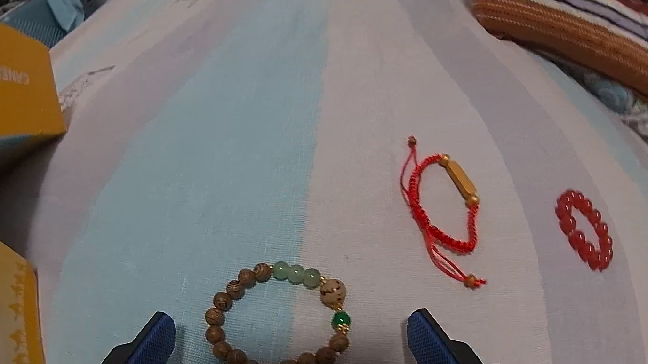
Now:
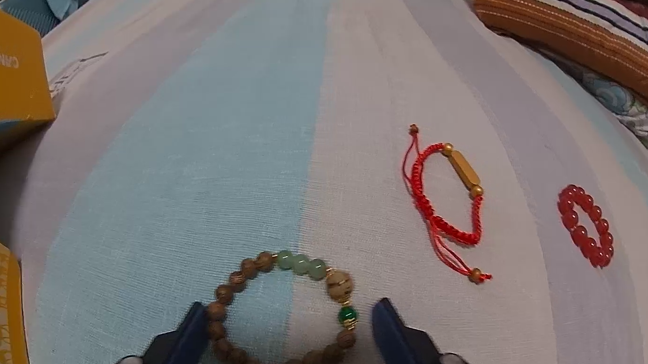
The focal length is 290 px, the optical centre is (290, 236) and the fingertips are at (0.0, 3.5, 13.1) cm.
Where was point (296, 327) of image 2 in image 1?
[291, 331]
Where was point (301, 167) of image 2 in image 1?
[300, 181]
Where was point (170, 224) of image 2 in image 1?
[175, 237]
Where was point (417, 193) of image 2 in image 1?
[413, 204]
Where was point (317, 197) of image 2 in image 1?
[315, 209]
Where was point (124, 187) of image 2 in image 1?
[133, 203]
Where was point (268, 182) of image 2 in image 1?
[268, 196]
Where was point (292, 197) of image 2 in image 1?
[291, 210]
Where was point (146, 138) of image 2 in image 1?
[153, 156]
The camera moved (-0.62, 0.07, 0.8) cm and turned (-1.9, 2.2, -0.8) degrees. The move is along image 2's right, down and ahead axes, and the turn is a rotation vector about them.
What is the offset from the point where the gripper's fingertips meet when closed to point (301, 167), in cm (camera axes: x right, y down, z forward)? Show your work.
Same point in image 1: (300, 181)
Lens distortion: small
With the camera's turn undone = (300, 181) rotated by (1.9, -2.2, 0.8) degrees = (290, 171)
Disparity in x = 290 − 301 = -11 px
Pixels from centre = 290 − 290 = 0 px
Depth = (focal length × move right − pixels from centre × move ahead) / disparity = (290 × (-0.62) − 0 × 0.8) / (-11) = (-179.8 − 0) / (-11) = -179.8 / (-11) = 16.3 cm
Right of the camera = (x − centre x) × depth / focal length = (301 − 290) × 16.3 / 290 = 0.6 cm
Down from the camera = (y − centre y) × depth / focal length = (167 − 236) × 16.3 / 290 = -3.9 cm
From the fingertips = (right, down, depth) − fingertips = (0.6, -3.9, 16.3) − (0.0, 3.5, 13.1) = (0.6, -7.4, 3.2) cm
Between the fingers? no
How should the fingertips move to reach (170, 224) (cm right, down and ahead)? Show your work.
Same point in image 1: (175, 237)
Lens distortion: small
With the camera's turn undone = (175, 237) rotated by (1.9, -2.2, 0.8) degrees = (162, 226)
Disparity in x = 162 − 170 = -8 px, too small to triangulate
Depth ≈ 13.9 cm
Right of the camera ≈ -6.1 cm
Down from the camera ≈ -0.6 cm
From the fingertips = (right, down, depth) − fingertips = (-6.1, -0.6, 13.9) − (0.0, 3.5, 13.1) = (-6.1, -4.1, 0.8) cm
Between the fingers? no
